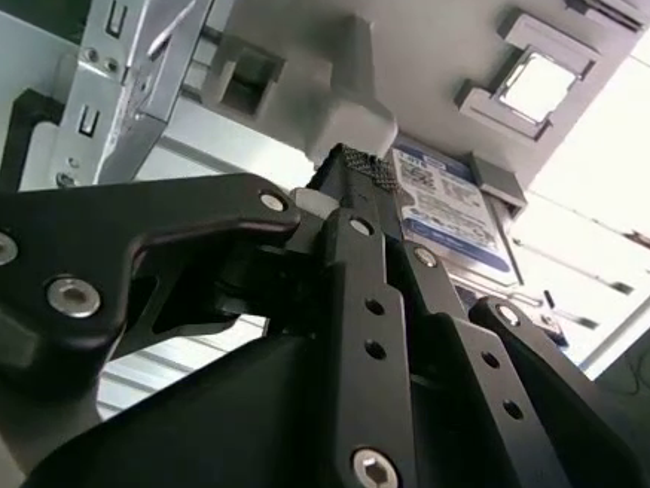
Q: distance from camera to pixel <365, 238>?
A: Somewhere near 12.0 cm.
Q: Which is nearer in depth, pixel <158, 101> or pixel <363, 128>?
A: I'd say pixel <363, 128>.
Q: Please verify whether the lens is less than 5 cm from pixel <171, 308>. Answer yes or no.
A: No.
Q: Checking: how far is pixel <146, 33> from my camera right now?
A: The camera is 18.6 cm from pixel <146, 33>.
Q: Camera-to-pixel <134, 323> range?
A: Around 9.3 cm.
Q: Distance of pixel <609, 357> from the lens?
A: About 48.7 cm.
